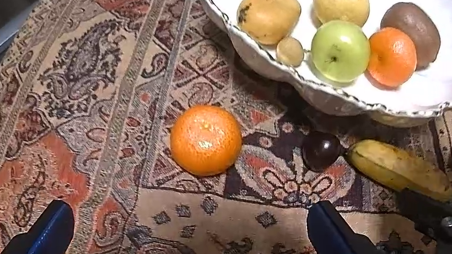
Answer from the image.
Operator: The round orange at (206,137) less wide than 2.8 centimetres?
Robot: Nope.
